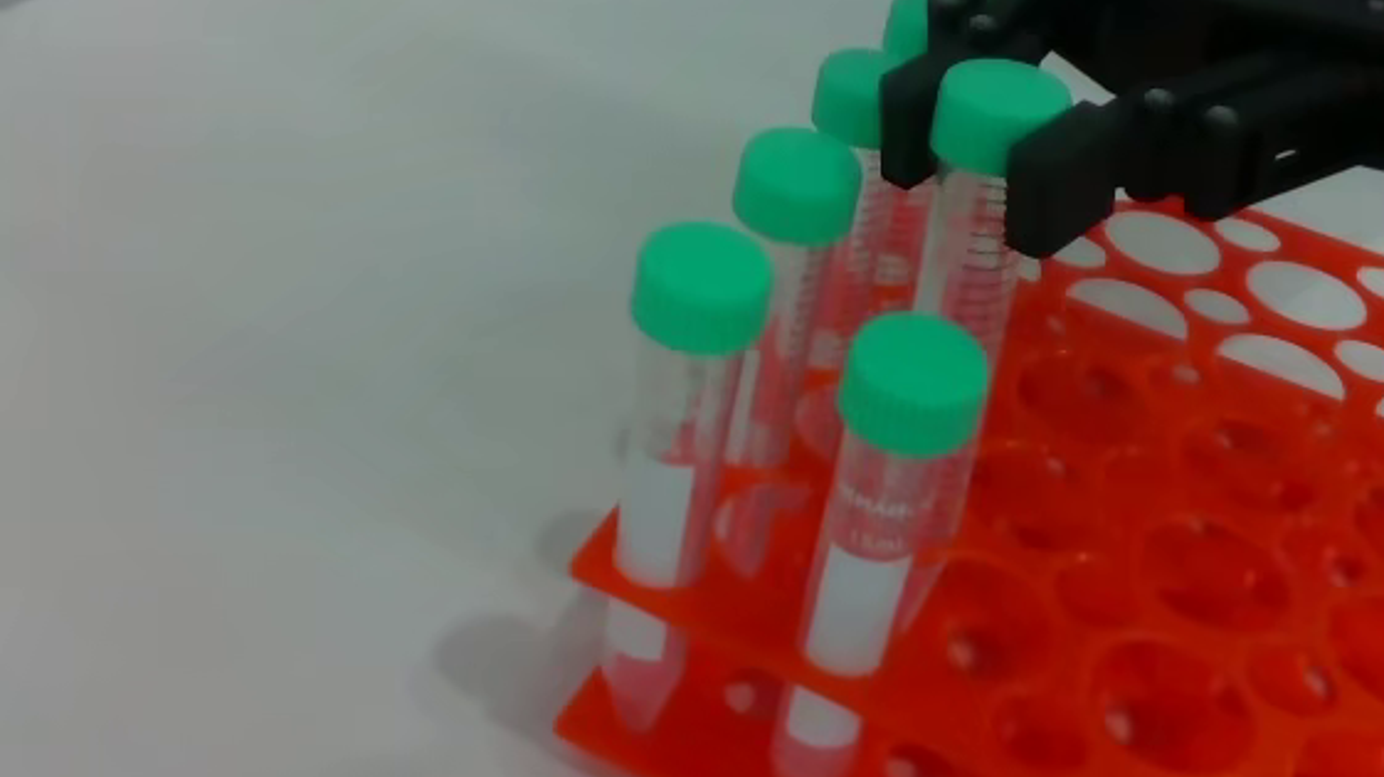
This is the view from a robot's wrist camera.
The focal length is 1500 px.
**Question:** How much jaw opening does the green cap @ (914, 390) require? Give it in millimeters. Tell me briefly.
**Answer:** Edge to edge, the green cap @ (914, 390) spans 20 mm.

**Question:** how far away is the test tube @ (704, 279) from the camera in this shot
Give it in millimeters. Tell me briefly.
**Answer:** Relative to the camera, the test tube @ (704, 279) sits at a depth of 222 mm.

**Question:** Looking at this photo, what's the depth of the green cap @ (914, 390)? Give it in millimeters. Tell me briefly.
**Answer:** Seen from the camera, the green cap @ (914, 390) lies at a depth of 211 mm.

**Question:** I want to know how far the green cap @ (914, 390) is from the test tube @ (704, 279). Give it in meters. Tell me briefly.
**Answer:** The green cap @ (914, 390) and the test tube @ (704, 279) are 0.036 m apart.

